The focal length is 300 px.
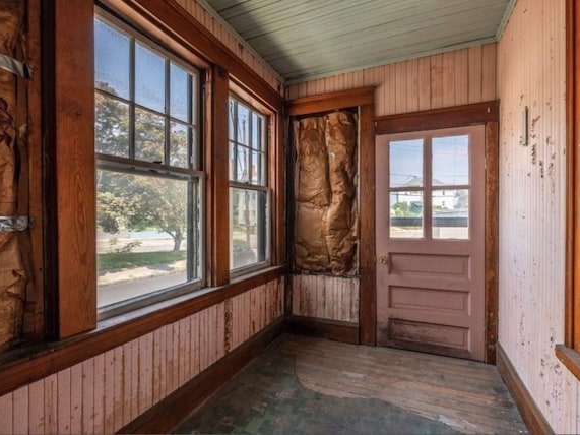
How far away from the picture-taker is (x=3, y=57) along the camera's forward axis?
3.81ft

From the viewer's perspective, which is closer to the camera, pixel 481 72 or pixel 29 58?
pixel 29 58

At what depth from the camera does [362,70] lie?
3061 millimetres

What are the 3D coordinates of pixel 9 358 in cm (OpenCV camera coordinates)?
(-106, 53, 114)

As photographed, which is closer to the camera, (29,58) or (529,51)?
(29,58)

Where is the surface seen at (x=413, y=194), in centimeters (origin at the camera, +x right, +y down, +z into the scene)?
(118, -22, 289)

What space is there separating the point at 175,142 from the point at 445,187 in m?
2.33

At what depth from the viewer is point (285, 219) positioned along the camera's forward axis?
3.38 m

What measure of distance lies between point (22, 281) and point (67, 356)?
0.37m

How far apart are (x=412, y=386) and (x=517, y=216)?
1.44m

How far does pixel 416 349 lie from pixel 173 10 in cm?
331

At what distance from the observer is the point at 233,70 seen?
2437 millimetres

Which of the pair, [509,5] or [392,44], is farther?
[392,44]

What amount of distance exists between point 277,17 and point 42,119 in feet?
5.84

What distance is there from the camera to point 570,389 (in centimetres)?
134

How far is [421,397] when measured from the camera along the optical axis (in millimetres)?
2145

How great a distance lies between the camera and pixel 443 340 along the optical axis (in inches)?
110

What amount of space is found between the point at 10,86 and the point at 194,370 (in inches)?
71.6

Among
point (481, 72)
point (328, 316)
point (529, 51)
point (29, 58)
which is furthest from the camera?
point (328, 316)

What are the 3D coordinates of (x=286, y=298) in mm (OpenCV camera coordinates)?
(-32, 901, 3377)

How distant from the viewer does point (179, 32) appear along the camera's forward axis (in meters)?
1.89

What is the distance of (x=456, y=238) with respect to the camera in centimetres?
276

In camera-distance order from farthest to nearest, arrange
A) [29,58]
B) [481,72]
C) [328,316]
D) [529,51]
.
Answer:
[328,316]
[481,72]
[529,51]
[29,58]
